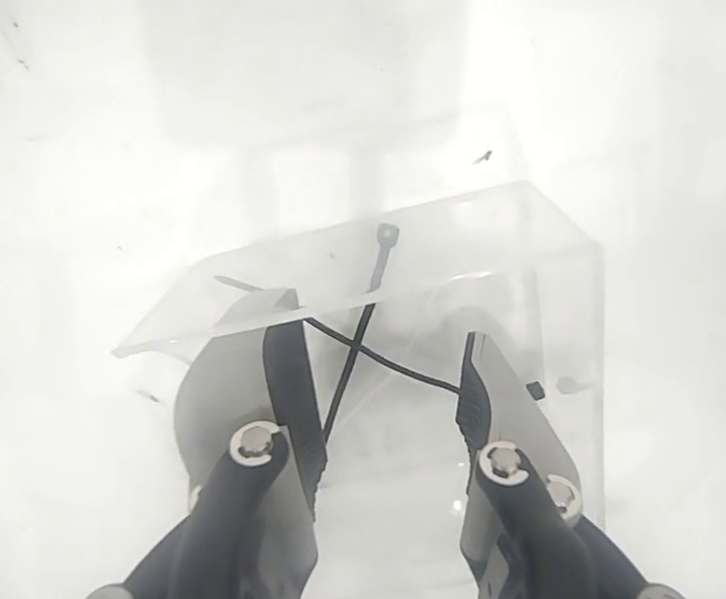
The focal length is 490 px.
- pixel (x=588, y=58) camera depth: 0.139 m
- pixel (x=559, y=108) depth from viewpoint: 0.144 m
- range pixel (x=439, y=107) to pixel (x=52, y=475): 0.205 m
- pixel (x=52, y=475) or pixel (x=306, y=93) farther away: Pixel (x=52, y=475)
